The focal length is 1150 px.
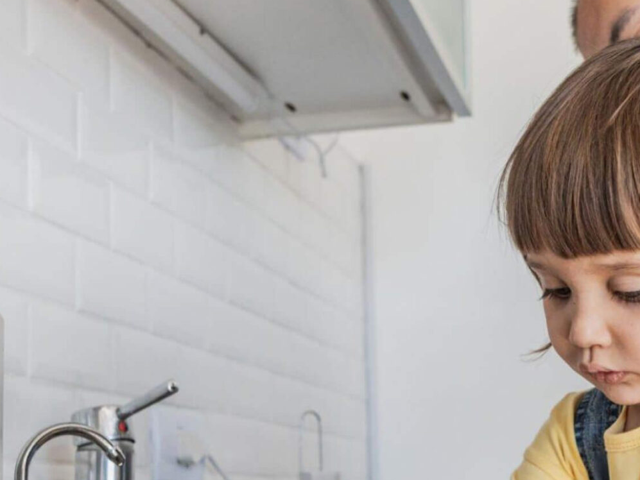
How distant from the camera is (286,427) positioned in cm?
220

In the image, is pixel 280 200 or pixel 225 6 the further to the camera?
pixel 280 200

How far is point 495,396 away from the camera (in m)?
2.74

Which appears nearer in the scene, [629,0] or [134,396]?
[629,0]

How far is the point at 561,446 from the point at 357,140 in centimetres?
196

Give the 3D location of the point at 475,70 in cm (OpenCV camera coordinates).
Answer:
(39, -42, 291)

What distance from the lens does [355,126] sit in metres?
2.08

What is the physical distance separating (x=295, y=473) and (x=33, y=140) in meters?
1.01

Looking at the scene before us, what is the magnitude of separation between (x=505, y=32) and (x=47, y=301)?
1.79m

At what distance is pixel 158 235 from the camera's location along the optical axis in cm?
172

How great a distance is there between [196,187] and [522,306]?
3.77 feet

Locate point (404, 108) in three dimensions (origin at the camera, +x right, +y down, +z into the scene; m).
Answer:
(0.15, -0.23, 2.02)

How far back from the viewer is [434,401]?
2.79m

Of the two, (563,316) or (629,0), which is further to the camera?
(629,0)

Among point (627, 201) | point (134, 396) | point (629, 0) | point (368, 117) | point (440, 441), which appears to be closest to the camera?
point (627, 201)

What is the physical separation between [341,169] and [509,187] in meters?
1.80

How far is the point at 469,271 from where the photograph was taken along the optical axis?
111 inches

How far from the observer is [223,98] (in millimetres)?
1979

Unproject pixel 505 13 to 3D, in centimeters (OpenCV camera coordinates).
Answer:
(47, -56, 290)

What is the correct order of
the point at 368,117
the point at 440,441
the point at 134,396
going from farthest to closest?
the point at 440,441 > the point at 368,117 > the point at 134,396

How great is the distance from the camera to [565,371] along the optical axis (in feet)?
8.86

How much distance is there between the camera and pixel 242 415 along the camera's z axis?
1983 mm

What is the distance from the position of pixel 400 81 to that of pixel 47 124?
2.11ft
